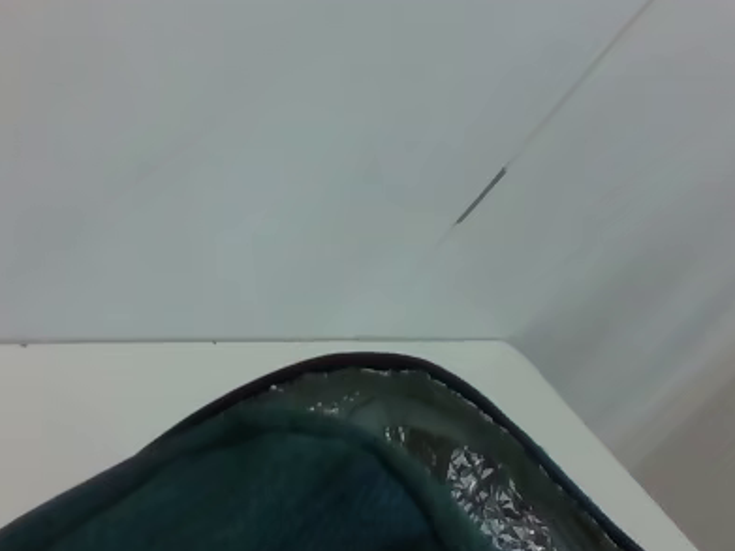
What's the straight distance from point <109, 267> over to point <491, 190>? I need it in millimeters. Number only. 268
What's the camera depth reading for point <491, 190>? I need it in millimeters. Number only. 694
Determine whether point <237, 224> is located at a distance greater than 1100 millimetres from the camera. No
Looking at this photo, what's the depth of point <85, 200>? I need it in millimeters. Number only. 465
From the camera, how far is point <173, 21>? I need it in millimeters. Number only. 420
